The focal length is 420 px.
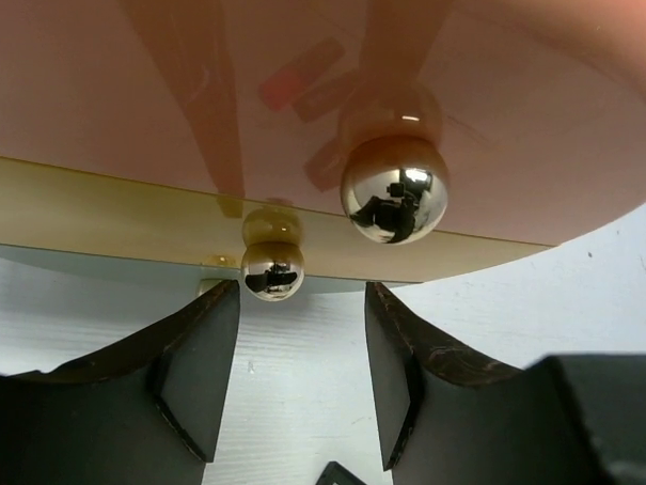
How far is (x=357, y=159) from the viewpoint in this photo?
3.26 inches

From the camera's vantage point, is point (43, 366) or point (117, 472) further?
point (43, 366)

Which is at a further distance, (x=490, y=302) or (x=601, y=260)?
(x=601, y=260)

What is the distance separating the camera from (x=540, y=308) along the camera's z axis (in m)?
0.415

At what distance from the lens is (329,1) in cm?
5.3

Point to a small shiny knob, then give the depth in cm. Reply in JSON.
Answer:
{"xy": [272, 271], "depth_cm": 13.5}

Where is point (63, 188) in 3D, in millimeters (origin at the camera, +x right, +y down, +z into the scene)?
(-64, -13, 101)

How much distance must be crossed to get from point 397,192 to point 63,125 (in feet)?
0.209

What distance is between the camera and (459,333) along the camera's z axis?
1.183 ft

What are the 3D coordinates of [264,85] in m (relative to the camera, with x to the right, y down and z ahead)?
(-0.009, -0.025, 0.068)

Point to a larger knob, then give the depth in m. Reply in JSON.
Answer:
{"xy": [395, 189], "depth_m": 0.079}

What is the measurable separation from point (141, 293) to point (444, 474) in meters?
0.230

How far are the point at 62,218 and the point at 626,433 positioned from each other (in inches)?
5.29

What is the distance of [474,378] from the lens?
0.215 feet

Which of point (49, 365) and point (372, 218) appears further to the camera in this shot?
point (49, 365)

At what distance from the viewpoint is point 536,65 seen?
0.064 meters

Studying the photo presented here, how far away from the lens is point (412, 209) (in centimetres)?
8.1

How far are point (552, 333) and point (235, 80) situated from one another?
439 mm

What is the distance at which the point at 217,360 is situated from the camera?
116 millimetres
